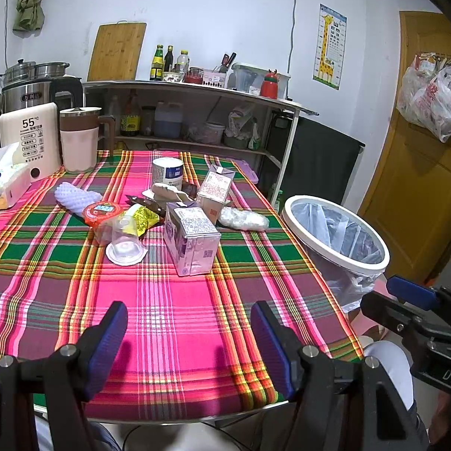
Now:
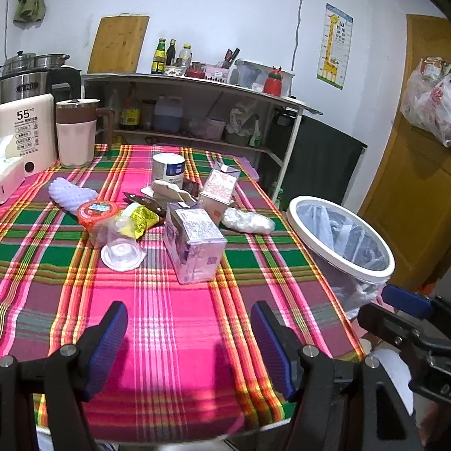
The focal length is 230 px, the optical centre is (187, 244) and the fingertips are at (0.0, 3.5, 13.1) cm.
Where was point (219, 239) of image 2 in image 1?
[214, 233]
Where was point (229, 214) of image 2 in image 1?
[225, 213]
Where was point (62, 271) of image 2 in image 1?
[70, 267]
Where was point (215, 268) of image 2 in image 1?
[211, 262]
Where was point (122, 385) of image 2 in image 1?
[125, 368]
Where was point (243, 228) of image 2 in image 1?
[239, 225]
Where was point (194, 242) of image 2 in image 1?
[191, 236]
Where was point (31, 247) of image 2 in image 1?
[40, 246]
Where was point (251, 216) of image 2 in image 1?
[246, 214]
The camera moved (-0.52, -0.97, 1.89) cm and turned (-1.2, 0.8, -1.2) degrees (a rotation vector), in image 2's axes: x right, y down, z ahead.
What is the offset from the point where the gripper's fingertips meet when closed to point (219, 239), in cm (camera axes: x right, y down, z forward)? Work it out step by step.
In image 1: (214, 233)
Lens distortion: small
Without the rotation = (214, 233) rotated by (1.2, -0.8, 1.2) degrees = (211, 229)
Parallax in y = 229 − 239 = -10 px
Pixels from centre = 229 − 244 = -15 px
Depth = (focal length × move down − pixels from centre × move ahead) ÷ parallax = (230 × (-0.97) − (-15) × 1.89) ÷ (-10) = (-223.1 − (-28.35)) ÷ (-10) = -194.75 ÷ (-10) = 19.5 cm
Right of the camera = (x − centre x) × depth ÷ focal length = (219 − 187) × 19.5 ÷ 230 = 2.7 cm
Down from the camera = (y − centre y) × depth ÷ focal length = (239 − 244) × 19.5 ÷ 230 = -0.4 cm
Offset = (right, down, depth) − fingertips = (2.7, -0.4, 19.5) − (0.0, 3.5, 13.1) = (2.7, -3.9, 6.4) cm
Between the fingers? no
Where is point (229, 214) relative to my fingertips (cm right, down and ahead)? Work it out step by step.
In image 1: (225, 213)
Lens distortion: small
Without the rotation = (225, 213) rotated by (1.2, -0.8, 1.2) degrees = (223, 209)
Parallax in x = 223 − 229 = -6 px, too small to triangulate
Depth by eye ≈ 29.4 cm
Right of the camera = (x − centre x) × depth ÷ focal length = (229 − 187) × 29.4 ÷ 230 = 5.4 cm
Down from the camera = (y − centre y) × depth ÷ focal length = (214 − 244) × 29.4 ÷ 230 = -3.8 cm
Offset = (right, down, depth) − fingertips = (5.4, -3.8, 29.4) − (0.0, 3.5, 13.1) = (5.4, -7.3, 16.3) cm
Between the fingers? no
